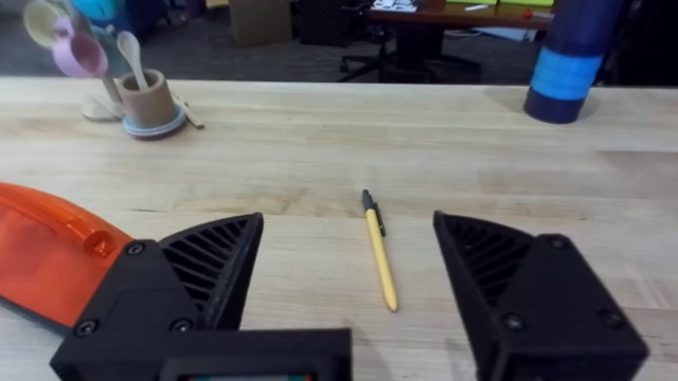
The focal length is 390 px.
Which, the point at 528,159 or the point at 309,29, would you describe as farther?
the point at 309,29

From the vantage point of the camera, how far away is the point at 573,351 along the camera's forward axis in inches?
3.86

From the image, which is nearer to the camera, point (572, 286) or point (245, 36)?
point (572, 286)

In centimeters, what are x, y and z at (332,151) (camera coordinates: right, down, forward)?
(-1.5, -4.2, 49.1)

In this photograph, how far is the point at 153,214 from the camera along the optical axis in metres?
0.409

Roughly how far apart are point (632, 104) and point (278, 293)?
592 mm

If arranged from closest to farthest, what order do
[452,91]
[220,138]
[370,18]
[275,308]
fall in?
[275,308] → [220,138] → [452,91] → [370,18]

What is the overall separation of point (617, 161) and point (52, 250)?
22.94 inches

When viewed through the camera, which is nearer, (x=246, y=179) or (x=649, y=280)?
(x=649, y=280)

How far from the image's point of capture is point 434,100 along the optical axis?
0.595 meters

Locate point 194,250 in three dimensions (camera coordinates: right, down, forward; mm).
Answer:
(-58, 25, 150)

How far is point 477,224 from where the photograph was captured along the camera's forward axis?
160 mm

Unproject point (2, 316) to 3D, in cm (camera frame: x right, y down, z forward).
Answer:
(-28.0, 10.9, 31.8)

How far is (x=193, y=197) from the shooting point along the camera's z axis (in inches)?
16.83

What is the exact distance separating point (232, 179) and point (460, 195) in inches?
10.21

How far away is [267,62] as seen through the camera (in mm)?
2910

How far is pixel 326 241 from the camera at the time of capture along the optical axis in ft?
1.237

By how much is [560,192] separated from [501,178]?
6.3 centimetres

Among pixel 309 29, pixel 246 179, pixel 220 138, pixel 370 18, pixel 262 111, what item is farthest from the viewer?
pixel 309 29

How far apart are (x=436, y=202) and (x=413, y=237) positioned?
5.9 centimetres

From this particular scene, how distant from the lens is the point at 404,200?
422 mm

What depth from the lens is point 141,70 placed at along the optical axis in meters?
0.508

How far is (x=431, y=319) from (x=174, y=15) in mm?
4316
